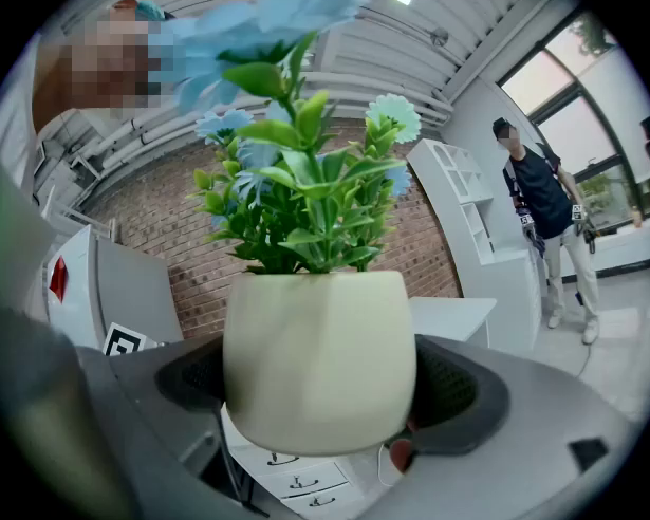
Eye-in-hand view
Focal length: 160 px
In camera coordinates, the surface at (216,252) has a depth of 522 millimeters.
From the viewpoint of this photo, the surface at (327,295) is 61 millimeters away.
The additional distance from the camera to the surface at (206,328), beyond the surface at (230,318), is 412 millimeters.
